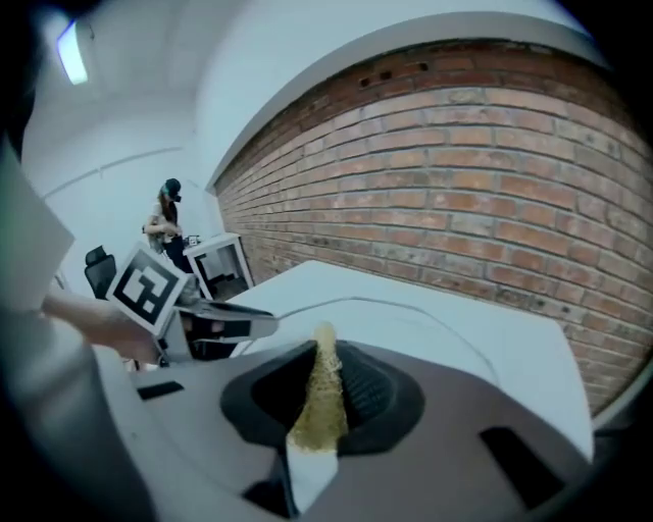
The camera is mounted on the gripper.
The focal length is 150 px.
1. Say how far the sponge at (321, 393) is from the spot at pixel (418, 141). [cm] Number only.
53.9
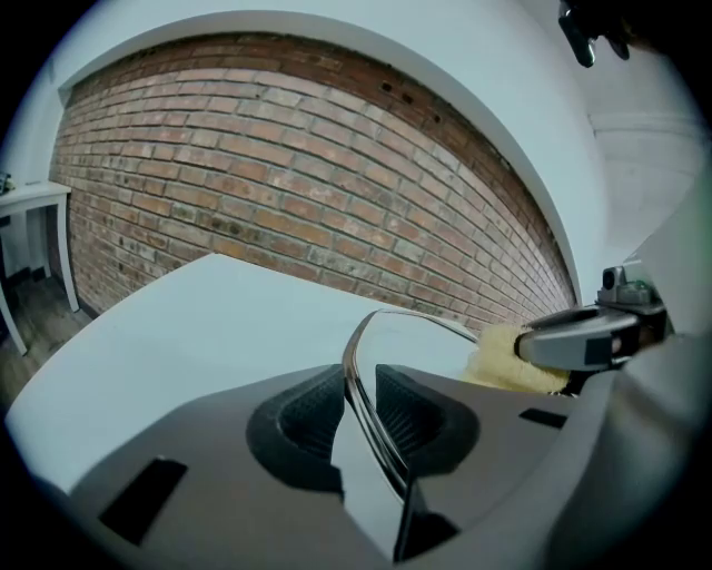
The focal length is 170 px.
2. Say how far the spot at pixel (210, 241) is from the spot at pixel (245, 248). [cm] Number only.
11.8
